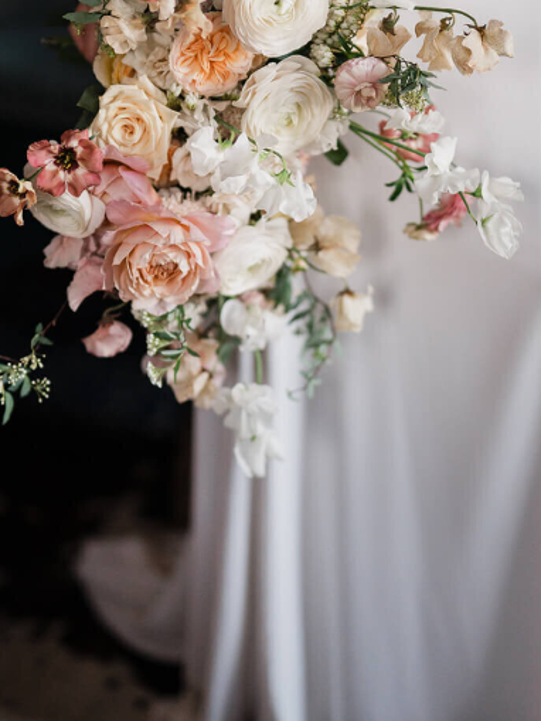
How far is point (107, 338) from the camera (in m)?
0.95
